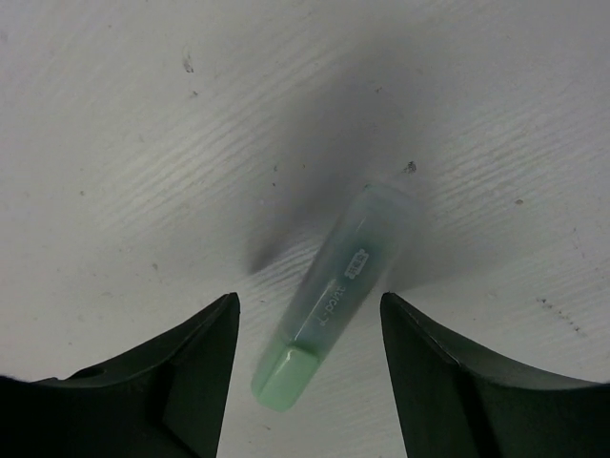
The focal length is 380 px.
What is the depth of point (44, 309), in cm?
18.8
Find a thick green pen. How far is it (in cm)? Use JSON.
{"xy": [376, 224], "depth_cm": 14.3}
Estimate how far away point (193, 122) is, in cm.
13.6
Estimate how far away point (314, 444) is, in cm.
20.6
